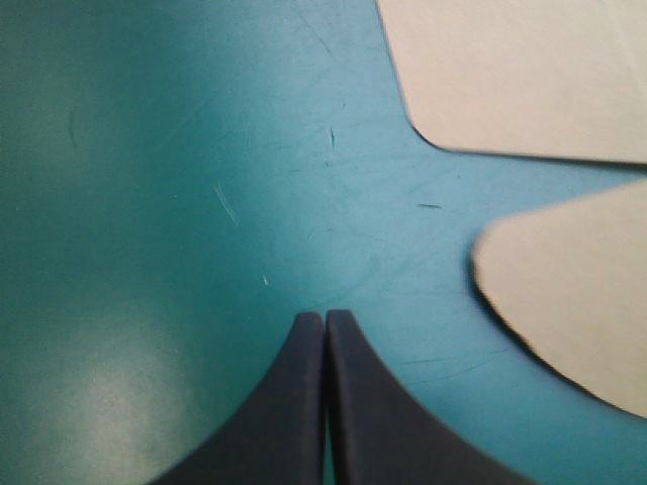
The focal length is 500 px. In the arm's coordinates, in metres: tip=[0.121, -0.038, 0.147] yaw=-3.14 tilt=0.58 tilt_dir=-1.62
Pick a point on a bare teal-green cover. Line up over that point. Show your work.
Bare teal-green cover: pixel (152, 201)
Where the gripper would land: (318, 340)
Error right in the image: about -0.066 m
Error up in the image: about 0.056 m
Image right, in the arm's axes = (cos(yaw), sin(yaw)) = (cos(-3.14), sin(-3.14)) = (-1.000, -0.002)
Image up, in the arm's axes = (-sin(yaw), cos(yaw)) = (0.002, -1.000)
Move = error right * image right + error up * image up = -0.066 * (-1.000, -0.002) + 0.056 * (0.002, -1.000) = (0.066, -0.056) m
Target = tip + move = (0.121, -0.038) + (0.066, -0.056) = (0.187, -0.094) m
Length of the move = sqrt(0.066^2 + (-0.056)^2) = 0.087 m
Lined up to begin with (within 0.02 m)? 0.087 >= 0.02, so no
